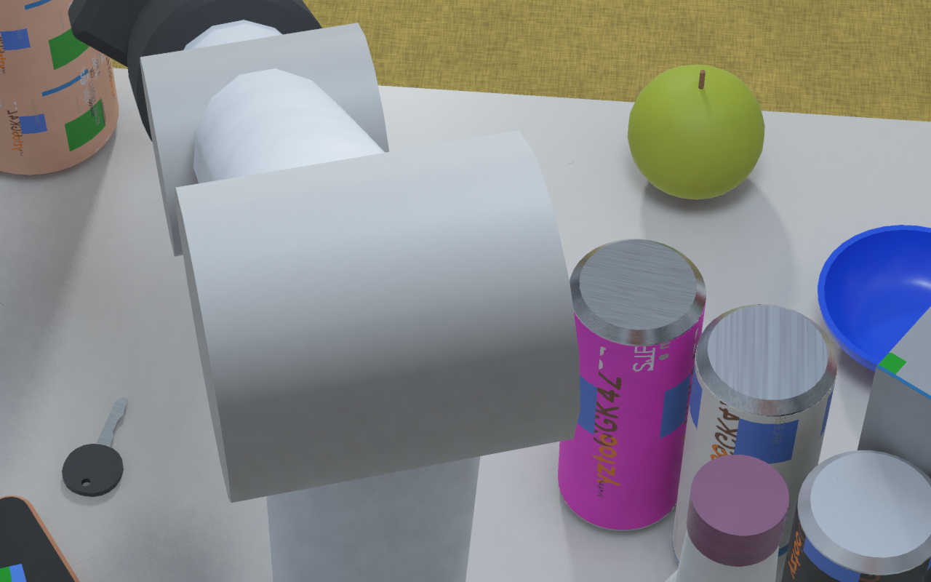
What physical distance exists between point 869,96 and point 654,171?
111.5cm

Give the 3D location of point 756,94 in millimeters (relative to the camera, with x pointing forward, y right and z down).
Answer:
(2129, 271, -183)

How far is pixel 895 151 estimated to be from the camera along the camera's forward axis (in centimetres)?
110.5

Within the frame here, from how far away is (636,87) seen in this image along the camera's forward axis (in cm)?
213.4

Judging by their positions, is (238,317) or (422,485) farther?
(422,485)

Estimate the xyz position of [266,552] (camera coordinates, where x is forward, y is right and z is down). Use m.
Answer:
(0.957, -0.083, 0.109)

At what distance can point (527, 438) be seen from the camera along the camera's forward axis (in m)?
0.461

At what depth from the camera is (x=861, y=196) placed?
1086 millimetres

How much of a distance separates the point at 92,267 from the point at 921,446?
417 mm

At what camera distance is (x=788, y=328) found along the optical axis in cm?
86.3

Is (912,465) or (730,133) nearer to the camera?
(912,465)

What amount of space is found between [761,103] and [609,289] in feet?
4.191

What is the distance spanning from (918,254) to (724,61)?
1.131 metres

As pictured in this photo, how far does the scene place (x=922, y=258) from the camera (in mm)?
1044

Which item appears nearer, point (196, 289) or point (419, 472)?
point (196, 289)

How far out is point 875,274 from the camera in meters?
1.044

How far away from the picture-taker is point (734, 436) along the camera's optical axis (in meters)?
0.856

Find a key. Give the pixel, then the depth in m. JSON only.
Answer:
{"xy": [97, 460], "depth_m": 0.984}
